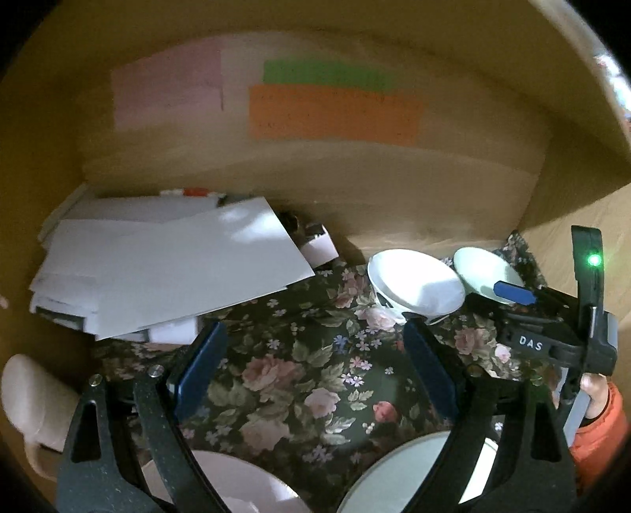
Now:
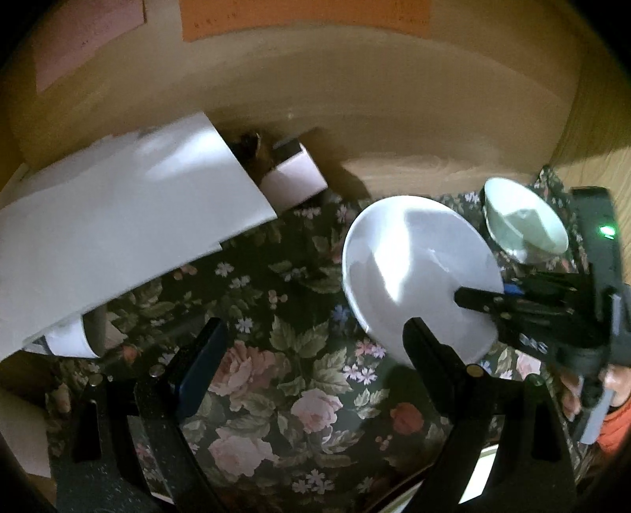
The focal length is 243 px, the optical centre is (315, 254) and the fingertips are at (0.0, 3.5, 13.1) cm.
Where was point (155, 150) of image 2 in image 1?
[235, 220]
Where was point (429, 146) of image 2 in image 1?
[413, 224]
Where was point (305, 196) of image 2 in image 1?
[323, 261]
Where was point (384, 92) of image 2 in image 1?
[382, 188]
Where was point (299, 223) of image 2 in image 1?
[320, 279]
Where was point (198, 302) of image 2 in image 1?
[249, 323]
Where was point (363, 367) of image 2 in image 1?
[354, 375]
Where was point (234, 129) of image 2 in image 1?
[277, 206]
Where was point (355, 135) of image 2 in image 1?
[359, 217]
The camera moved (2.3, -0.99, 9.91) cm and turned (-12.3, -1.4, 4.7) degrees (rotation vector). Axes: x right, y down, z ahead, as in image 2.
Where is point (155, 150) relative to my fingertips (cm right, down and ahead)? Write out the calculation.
Same point in image 1: (235, 220)
Lens distortion: too large to triangulate
Depth ≈ 11.7 cm
Right of the camera ≈ -10.0 cm
Down from the camera ≈ -6.5 cm
From the fingertips = (right, down, depth) − fingertips = (-10.0, -6.5, 11.7) − (0.0, 3.5, 13.1) = (-10.0, -10.0, -1.4) cm
Is that point where the fingertips would close? no
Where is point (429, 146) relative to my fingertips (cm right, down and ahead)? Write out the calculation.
Same point in image 1: (413, 224)
Lens distortion: too large to triangulate
Depth ≈ 23.7 cm
Right of the camera ≈ 13.1 cm
Down from the camera ≈ -12.4 cm
From the fingertips = (right, down, depth) − fingertips = (13.1, -12.4, 23.7) − (0.0, 3.5, 13.1) = (13.1, -15.9, 10.6) cm
Is that point where the fingertips would close? no
